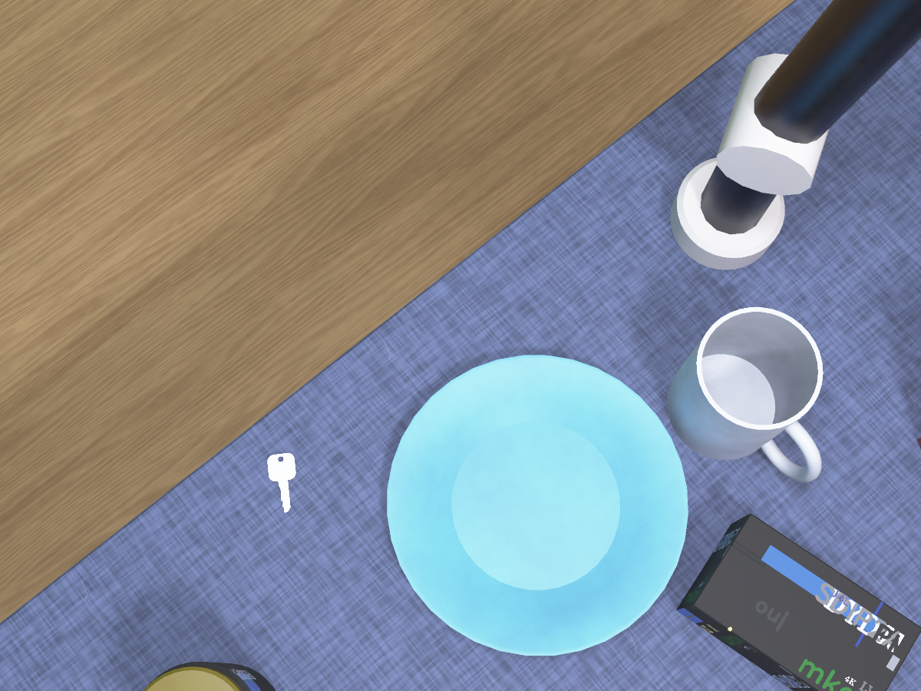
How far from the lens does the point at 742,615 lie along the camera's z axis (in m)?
0.795

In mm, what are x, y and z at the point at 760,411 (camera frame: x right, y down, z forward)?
(211, 47, 887)

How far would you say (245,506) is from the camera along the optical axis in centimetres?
87.2

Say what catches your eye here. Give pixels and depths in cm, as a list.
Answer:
- mug [750, 387]: 89.1 cm
- plate [537, 505]: 86.9 cm

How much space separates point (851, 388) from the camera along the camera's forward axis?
0.896m

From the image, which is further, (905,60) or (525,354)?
(905,60)

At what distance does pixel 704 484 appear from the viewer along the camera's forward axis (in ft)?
2.879

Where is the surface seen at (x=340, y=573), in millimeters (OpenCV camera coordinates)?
(-82, 155, 861)

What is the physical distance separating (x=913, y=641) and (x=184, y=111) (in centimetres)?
123.9

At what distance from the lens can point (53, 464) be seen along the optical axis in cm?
158.9

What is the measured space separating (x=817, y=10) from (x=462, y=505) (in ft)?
1.542

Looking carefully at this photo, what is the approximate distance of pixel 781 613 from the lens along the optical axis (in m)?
0.795

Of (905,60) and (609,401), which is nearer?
(609,401)

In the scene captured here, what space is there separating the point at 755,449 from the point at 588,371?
125 mm

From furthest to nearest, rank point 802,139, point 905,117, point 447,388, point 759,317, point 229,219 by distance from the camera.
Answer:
point 229,219
point 905,117
point 447,388
point 759,317
point 802,139

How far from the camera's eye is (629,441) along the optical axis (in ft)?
2.863

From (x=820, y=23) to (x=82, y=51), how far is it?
1318 millimetres

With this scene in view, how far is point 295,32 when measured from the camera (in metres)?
1.744
